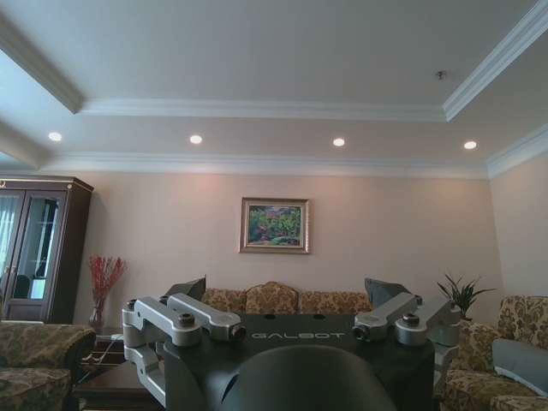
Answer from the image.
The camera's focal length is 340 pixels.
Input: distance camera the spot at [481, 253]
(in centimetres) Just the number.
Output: 373.2
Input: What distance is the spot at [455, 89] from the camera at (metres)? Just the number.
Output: 2.785
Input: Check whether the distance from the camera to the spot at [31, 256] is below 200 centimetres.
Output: No.
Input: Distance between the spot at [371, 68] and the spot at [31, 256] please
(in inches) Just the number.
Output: 144.3
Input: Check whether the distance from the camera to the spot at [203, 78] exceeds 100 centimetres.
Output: Yes.
